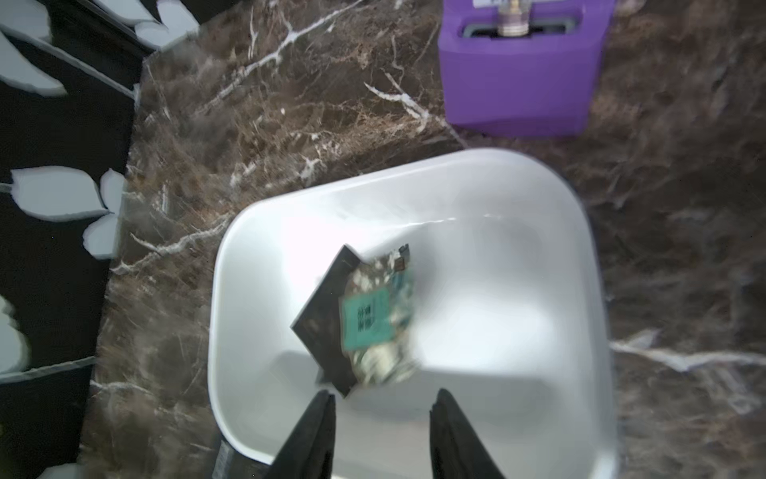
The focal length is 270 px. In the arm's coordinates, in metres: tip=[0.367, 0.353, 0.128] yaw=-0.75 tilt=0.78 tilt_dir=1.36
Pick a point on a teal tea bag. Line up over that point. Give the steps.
Teal tea bag: at (375, 319)
Where the gripper would land: (449, 351)
Error right in the picture: about -0.048 m
Error up in the picture: about 0.019 m
Picture right, in the arm's axes = (cos(yaw), sin(yaw)) = (cos(-0.75), sin(-0.75)) = (0.732, -0.682)
Picture up, in the arm's axes = (-sin(yaw), cos(yaw)) = (0.682, 0.732)
Move = error right * picture right + error up * picture up = -0.048 * (0.732, -0.682) + 0.019 * (0.682, 0.732) = (-0.022, 0.047) m
Target = tip + move = (0.367, 0.353) + (-0.022, 0.047) = (0.345, 0.400) m
Distance to move = sqrt((-0.022)^2 + 0.047^2) = 0.052 m
Lined up before the move (within 0.02 m)? 0.052 >= 0.02, so no
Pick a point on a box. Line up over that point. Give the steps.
Box: at (497, 290)
Where the gripper would land: (449, 351)
Error right in the picture: about 0.034 m
Error up in the picture: about 0.038 m
Picture right, in the arm's axes = (cos(yaw), sin(yaw)) = (cos(-0.75), sin(-0.75)) = (0.732, -0.682)
Picture up, in the arm's axes = (-sin(yaw), cos(yaw)) = (0.682, 0.732)
Move = error right * picture right + error up * picture up = 0.034 * (0.732, -0.682) + 0.038 * (0.682, 0.732) = (0.051, 0.005) m
Target = tip + move = (0.367, 0.353) + (0.051, 0.005) = (0.418, 0.358) m
Distance to move = sqrt(0.051^2 + 0.005^2) = 0.051 m
Lined up before the move (within 0.02 m)? 0.051 >= 0.02, so no
